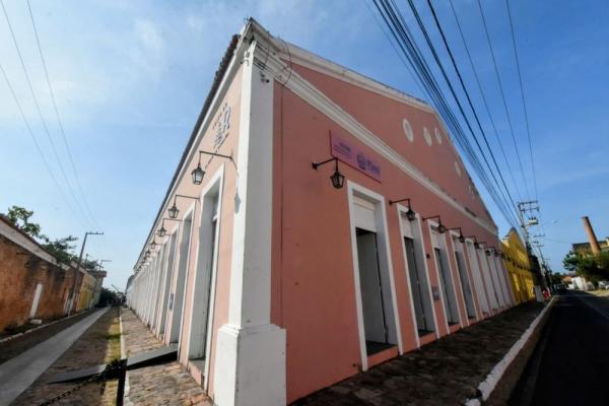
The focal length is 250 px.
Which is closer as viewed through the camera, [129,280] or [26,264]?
[26,264]

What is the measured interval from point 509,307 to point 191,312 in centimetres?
1776

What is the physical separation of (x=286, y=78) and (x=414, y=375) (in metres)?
5.13

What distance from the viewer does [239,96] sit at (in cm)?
427

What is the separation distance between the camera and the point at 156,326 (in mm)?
8250

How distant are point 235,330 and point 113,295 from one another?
5938 centimetres

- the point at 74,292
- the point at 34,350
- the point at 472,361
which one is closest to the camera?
the point at 472,361

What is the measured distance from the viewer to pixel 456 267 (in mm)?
8844

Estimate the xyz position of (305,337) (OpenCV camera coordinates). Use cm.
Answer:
(1, 174, 329)

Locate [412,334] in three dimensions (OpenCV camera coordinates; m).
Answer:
(2.27, 2.77, 5.35)

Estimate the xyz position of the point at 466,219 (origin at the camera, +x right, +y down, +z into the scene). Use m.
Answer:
(7.66, 0.79, 12.03)

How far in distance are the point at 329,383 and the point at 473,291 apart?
28.8 ft

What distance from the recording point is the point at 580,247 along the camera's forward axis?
61.0 m

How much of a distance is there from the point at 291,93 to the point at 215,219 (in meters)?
2.81

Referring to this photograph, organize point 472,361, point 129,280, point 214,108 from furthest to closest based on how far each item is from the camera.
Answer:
point 129,280, point 214,108, point 472,361

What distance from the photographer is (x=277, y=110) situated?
13.3 feet

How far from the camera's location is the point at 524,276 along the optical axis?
23.2 m

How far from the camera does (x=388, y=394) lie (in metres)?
3.15

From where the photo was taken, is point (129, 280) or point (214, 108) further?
point (129, 280)

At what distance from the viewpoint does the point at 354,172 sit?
5.23 metres

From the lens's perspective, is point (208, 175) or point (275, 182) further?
point (208, 175)

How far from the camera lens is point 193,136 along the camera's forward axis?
7.24 m

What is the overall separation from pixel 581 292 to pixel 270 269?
61619 millimetres
